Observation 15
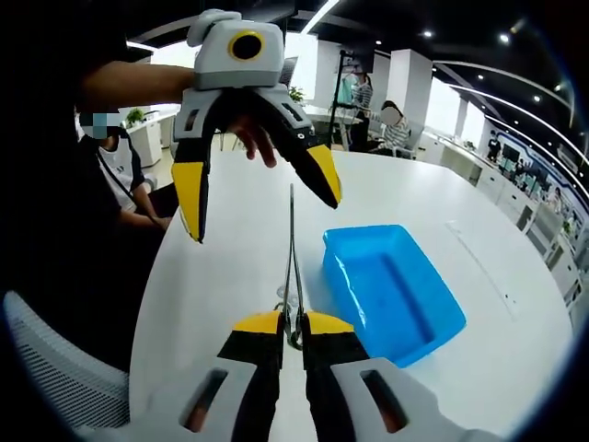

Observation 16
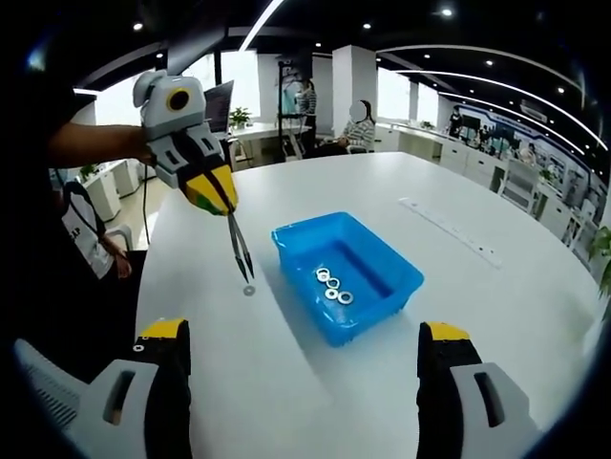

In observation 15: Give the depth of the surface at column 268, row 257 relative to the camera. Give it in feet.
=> Maybe 0.8 feet.
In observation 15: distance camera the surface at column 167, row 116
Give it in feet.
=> Roughly 8.7 feet from the viewpoint.
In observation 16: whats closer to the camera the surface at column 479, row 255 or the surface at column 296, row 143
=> Looks like the surface at column 479, row 255.
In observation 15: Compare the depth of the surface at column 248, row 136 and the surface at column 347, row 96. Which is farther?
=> That's the surface at column 347, row 96.
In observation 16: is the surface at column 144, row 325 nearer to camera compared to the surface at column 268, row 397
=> no
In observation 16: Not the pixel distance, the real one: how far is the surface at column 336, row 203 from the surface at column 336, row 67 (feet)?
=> It's about 14.8 feet.
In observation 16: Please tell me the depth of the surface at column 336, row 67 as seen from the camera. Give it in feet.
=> 10.6 feet from the camera.
